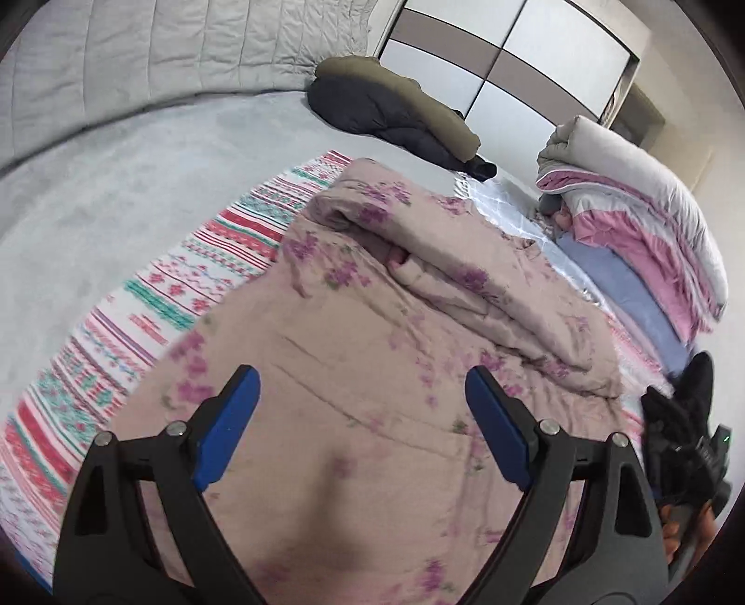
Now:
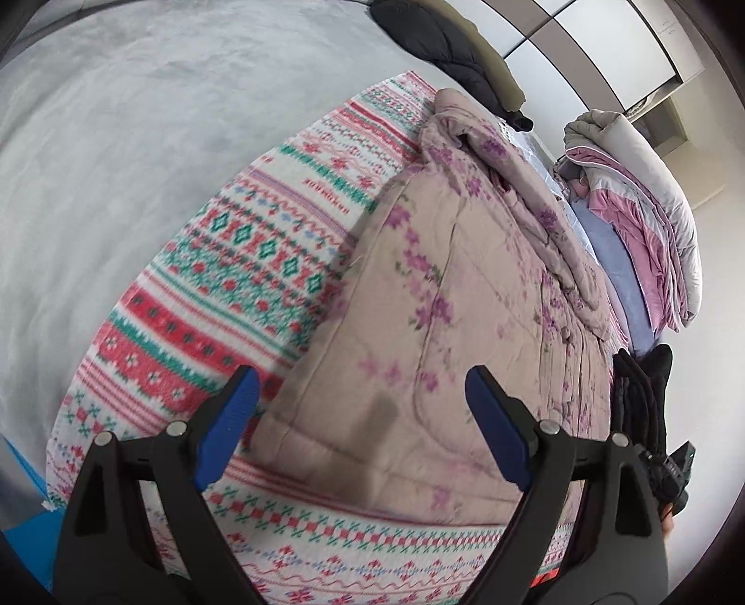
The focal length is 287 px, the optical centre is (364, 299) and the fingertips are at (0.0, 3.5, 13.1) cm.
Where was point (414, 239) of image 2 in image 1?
[199, 368]
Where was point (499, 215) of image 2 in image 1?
[382, 301]
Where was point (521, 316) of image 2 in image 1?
[416, 435]
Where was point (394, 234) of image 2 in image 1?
[173, 366]
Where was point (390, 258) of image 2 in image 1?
[158, 392]
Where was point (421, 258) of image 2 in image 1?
[204, 390]
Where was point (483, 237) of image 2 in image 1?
[336, 342]
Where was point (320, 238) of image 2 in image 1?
[132, 371]
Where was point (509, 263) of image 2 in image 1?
[396, 364]
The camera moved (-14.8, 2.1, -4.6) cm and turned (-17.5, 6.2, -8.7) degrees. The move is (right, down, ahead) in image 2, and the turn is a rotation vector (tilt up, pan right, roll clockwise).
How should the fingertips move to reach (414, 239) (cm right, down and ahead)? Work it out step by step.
Match in image 1: (199, 368)
Lens distortion: too large to triangulate
Depth: about 18.5 cm
Right of the camera: about 3.3 cm
Down from the camera: about -4.0 cm
From the fingertips = (right, down, depth) - fingertips = (3.3, -4.0, 18.5) - (0.0, 3.5, 13.1) = (3.3, -7.5, 5.4) cm
Between the fingers? no
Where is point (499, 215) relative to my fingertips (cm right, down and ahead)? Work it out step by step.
Match in image 1: (382, 301)
Lens distortion: too large to triangulate
Depth: about 27.1 cm
Right of the camera: about 14.4 cm
Down from the camera: about -8.9 cm
From the fingertips = (right, down, depth) - fingertips = (14.4, -8.9, 27.1) - (0.0, 3.5, 13.1) = (14.4, -12.4, 14.0) cm
Between the fingers? no
